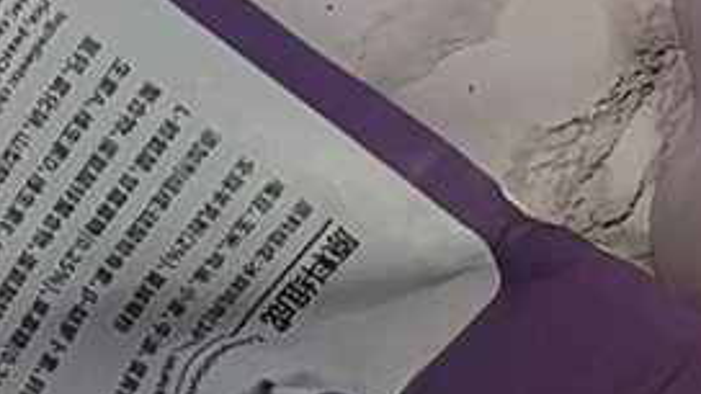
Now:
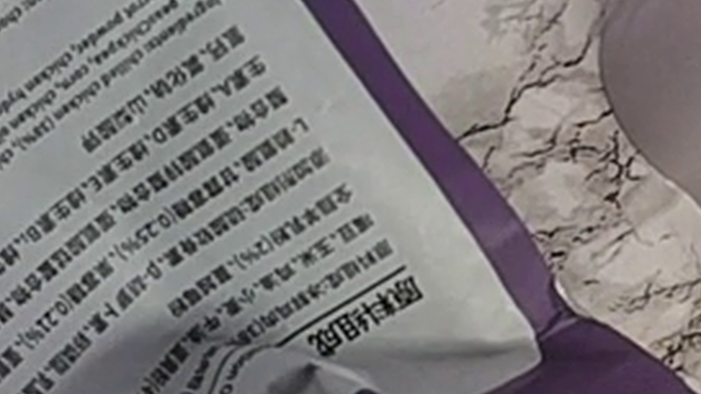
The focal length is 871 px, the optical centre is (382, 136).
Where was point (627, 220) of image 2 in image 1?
out of view
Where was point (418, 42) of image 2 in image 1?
hidden
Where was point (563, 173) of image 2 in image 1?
hidden
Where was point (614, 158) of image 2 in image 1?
hidden
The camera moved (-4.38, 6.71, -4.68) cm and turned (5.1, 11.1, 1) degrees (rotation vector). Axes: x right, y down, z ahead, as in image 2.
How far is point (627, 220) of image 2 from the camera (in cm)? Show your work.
In image 1: out of view, so can't triangulate
Depth by eye ≈ 26.1 cm
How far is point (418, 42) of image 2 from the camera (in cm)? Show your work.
In image 1: hidden, so can't triangulate
Depth by eye ≈ 26.6 cm
